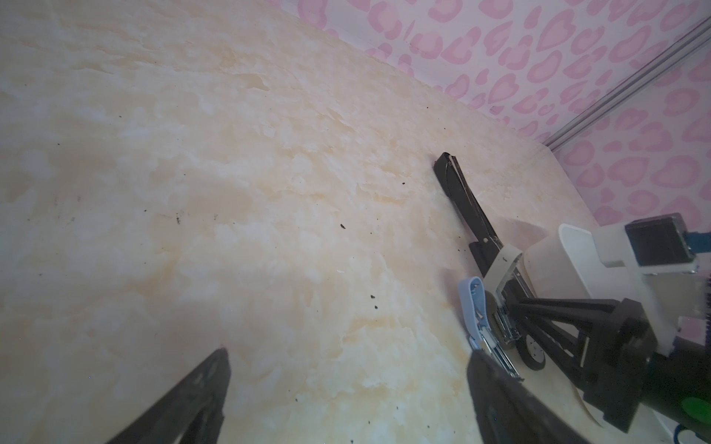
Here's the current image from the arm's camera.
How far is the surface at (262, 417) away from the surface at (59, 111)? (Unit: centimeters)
About 26.9cm
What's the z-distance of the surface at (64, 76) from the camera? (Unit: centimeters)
About 21.2cm
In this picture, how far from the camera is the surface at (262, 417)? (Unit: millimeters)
About 162mm
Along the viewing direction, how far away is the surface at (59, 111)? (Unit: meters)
About 0.197m
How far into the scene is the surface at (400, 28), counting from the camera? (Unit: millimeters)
About 510mm
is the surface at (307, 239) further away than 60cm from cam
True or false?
False
